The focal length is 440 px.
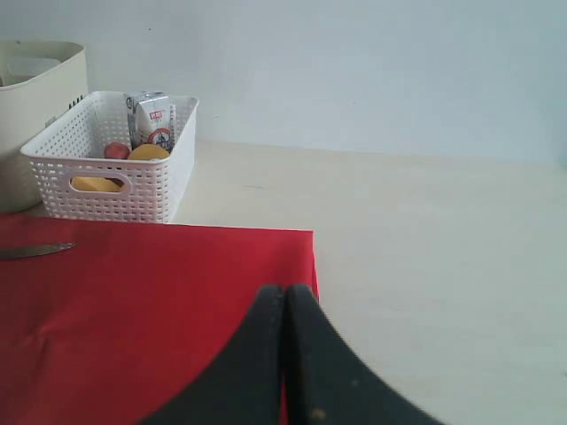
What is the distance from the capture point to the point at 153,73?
0.658 m

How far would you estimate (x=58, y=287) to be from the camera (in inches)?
15.13

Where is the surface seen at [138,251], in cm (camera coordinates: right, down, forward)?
(-14.0, 5.6, 42.7)

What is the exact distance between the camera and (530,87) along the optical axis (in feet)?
2.062

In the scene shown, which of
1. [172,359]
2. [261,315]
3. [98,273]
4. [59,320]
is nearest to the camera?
[261,315]

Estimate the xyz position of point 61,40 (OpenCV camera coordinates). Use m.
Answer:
(-0.320, -0.225, 0.640)

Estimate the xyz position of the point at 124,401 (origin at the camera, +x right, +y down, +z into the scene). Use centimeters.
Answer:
(-10.6, 13.9, 29.6)

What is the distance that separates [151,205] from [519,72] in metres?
0.529

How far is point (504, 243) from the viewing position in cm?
49.7

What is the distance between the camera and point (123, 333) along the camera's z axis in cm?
34.5

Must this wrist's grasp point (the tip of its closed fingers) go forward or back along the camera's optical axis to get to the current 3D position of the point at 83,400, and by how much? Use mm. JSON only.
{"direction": "forward", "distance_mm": 175}

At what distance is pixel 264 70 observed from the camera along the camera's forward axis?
642 millimetres

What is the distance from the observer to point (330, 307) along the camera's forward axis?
1.291 feet

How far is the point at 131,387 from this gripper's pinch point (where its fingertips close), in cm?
23.6

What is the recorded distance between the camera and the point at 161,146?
578 millimetres

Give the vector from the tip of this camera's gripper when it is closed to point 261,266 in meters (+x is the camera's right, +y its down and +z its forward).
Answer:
(-0.019, 0.037, 0.299)

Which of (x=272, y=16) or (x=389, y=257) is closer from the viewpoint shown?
(x=389, y=257)

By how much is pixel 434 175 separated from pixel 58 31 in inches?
22.95

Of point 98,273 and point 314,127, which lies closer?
point 98,273

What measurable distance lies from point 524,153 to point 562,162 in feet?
0.199

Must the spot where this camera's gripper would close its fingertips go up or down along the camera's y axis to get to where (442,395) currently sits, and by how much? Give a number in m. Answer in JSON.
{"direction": "down", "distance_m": 0.115}

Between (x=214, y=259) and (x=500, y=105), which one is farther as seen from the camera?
(x=500, y=105)

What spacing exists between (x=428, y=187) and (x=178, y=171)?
0.337 meters

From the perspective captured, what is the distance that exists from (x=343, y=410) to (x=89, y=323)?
337mm

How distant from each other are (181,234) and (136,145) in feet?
0.612

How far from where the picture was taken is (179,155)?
49.4 centimetres

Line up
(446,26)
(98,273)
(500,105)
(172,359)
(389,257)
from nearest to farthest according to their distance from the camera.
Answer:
(172,359)
(98,273)
(389,257)
(446,26)
(500,105)
